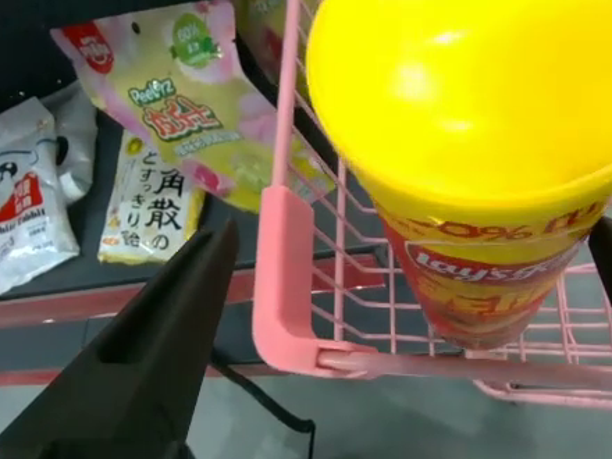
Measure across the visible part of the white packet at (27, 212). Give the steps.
True size: about 20.6 cm
Endpoints: (0, 115), (44, 271)
Size in the image = sqrt((44 - 0)^2 + (271 - 115)^2) = 162 px
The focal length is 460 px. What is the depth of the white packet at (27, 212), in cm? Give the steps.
Depth = focal length * true size / size in the image = 460 * 20.6 / 162 = 58.5 cm
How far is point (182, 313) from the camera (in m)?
0.088
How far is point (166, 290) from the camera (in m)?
0.093
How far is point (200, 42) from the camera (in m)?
0.301
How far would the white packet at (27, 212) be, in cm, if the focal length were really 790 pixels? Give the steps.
Depth = focal length * true size / size in the image = 790 * 20.6 / 162 = 100.5 cm
